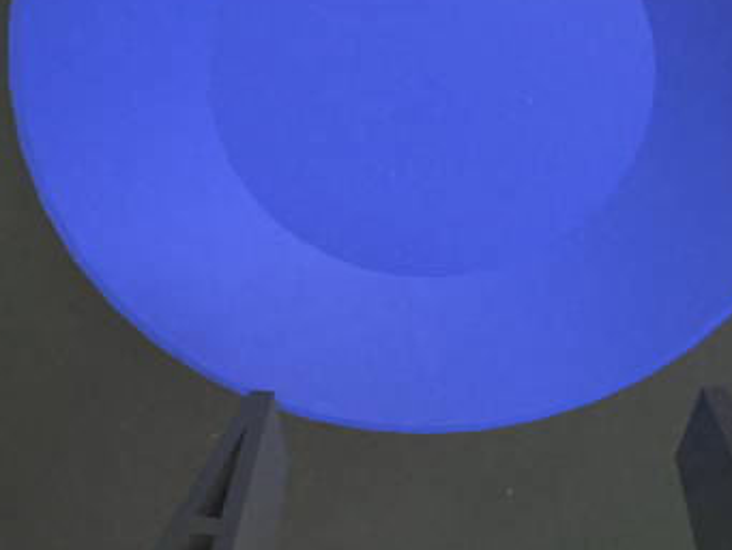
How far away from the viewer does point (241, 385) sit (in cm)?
17.0

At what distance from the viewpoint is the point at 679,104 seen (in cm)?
13.5

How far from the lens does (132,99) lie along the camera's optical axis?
13.5 centimetres

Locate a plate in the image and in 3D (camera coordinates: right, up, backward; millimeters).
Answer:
(430, 48), at (13, 45, -133)

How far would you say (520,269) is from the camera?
6.56 inches

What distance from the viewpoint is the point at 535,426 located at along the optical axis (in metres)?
0.213

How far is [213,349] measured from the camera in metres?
0.166

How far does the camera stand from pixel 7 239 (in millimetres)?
175
